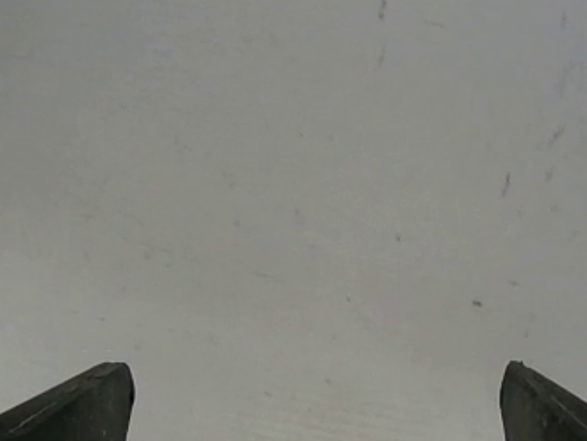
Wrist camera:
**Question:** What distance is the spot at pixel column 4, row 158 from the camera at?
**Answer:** 38.9 centimeters

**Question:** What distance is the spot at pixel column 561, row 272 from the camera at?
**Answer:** 33.9 centimeters

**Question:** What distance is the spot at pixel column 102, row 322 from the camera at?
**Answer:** 34.3 centimeters

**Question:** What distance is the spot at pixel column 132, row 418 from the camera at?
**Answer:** 32.0 centimeters

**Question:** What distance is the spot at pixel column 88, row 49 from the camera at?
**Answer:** 41.9 centimeters

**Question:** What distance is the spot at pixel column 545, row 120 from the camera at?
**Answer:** 38.0 centimeters

